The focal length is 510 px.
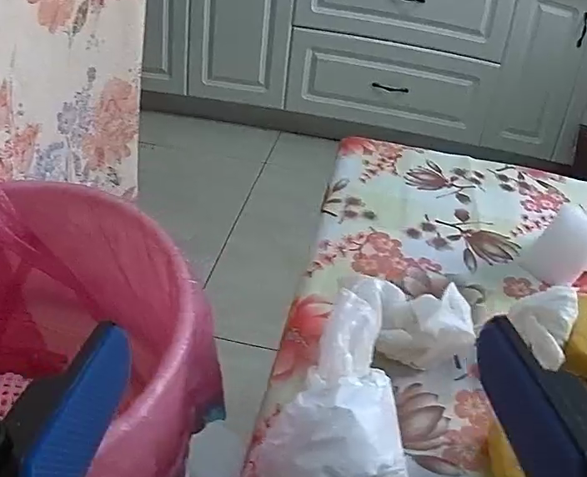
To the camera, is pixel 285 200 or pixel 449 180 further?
pixel 285 200

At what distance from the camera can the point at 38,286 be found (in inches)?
14.60

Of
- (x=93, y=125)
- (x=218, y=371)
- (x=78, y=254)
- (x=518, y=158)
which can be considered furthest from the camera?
(x=518, y=158)

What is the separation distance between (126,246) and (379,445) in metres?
0.206

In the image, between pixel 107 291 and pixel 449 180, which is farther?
pixel 449 180

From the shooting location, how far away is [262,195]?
158.4cm

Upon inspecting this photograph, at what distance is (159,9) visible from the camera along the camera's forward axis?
5.566 ft

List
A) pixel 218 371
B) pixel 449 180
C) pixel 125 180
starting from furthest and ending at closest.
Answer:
pixel 125 180 → pixel 449 180 → pixel 218 371

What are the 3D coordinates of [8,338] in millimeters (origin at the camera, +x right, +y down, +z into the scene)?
(-241, 90, 385)

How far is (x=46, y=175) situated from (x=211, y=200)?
3.436 ft

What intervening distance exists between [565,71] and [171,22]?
4.694 ft

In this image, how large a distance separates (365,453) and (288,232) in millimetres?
1246

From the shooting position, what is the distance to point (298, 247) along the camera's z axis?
1.412 meters

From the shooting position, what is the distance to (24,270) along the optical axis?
14.17 inches

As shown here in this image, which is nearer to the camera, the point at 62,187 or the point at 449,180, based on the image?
the point at 62,187

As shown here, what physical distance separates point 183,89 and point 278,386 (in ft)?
5.738

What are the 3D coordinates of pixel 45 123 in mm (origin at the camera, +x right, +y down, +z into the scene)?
(-256, -113, 476)

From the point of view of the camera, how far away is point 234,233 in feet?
4.692

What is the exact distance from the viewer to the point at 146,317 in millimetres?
357

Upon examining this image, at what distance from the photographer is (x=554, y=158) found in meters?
1.744

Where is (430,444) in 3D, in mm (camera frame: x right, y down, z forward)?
(81, 125, 284)

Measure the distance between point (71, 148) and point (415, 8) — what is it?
4.481 ft

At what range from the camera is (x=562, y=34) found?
1477mm
